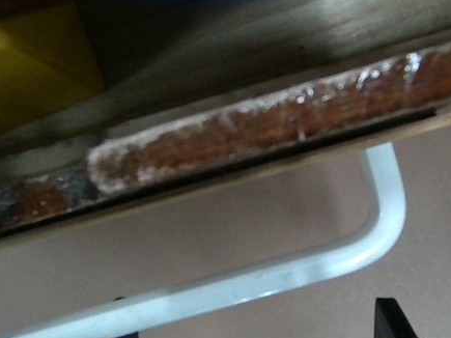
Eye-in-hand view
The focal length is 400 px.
three-part fingertip move to the yellow block: left by 0.088 meters, up by 0.100 meters, back by 0.006 meters
